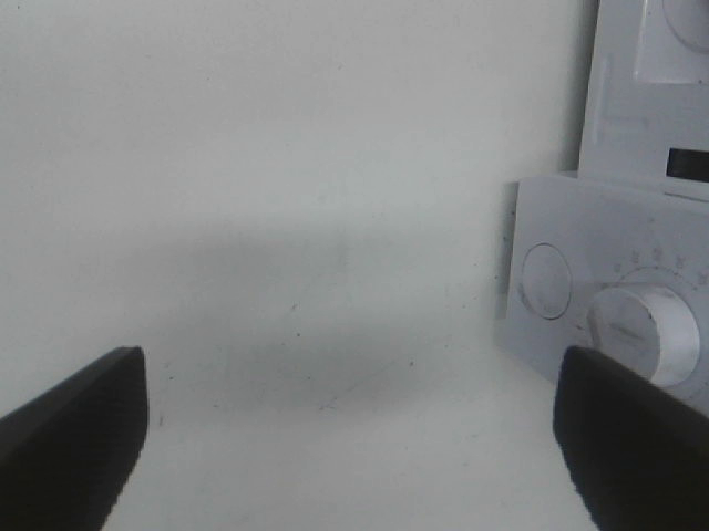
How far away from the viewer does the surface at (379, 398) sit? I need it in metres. 0.307 m
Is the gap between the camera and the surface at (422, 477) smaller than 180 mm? no
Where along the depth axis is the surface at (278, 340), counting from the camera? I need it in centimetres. 28.1 cm
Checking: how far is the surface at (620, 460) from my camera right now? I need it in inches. 3.8 in
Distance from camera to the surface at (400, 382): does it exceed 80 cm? no
